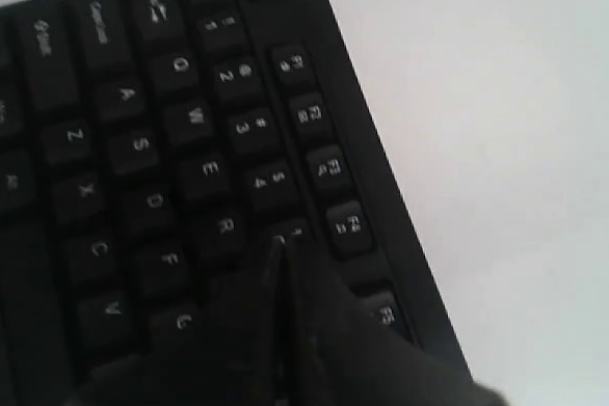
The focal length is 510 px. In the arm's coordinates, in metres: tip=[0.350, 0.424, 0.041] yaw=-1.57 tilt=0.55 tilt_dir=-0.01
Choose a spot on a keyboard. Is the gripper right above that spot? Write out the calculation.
Keyboard: pixel (157, 118)
Going straight down, the gripper lands at: (277, 290)
Error right in the picture ≈ -0.040 m
Error up in the picture ≈ 0.054 m
Picture right, in the arm's axes = (cos(yaw), sin(yaw)) = (cos(-1.57), sin(-1.57)) = (0.001, -1.000)
Picture up, in the arm's axes = (-sin(yaw), cos(yaw)) = (1.000, 0.001)
Move = error right × picture right + error up × picture up = -0.040 × (0.001, -1.000) + 0.054 × (1.000, 0.001) = (0.054, 0.040) m
New position = tip + move = (0.350, 0.424) + (0.054, 0.040) = (0.404, 0.464) m
Length of the move = √(0.054² + 0.040²) = 0.067 m
Lined up (within 0.02 m)? 0.067 ≥ 0.02, so no
